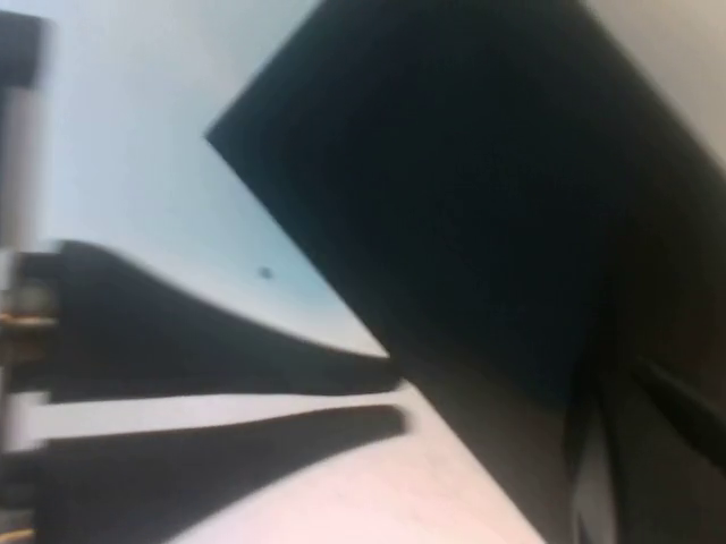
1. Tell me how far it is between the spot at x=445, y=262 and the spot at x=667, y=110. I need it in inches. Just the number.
2.5
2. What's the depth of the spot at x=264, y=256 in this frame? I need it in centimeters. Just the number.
19.6
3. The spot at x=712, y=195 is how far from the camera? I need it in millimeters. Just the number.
161
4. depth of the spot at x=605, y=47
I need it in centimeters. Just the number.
16.2
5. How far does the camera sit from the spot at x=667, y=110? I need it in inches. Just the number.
6.3
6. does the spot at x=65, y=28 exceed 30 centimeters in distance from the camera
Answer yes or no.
No.
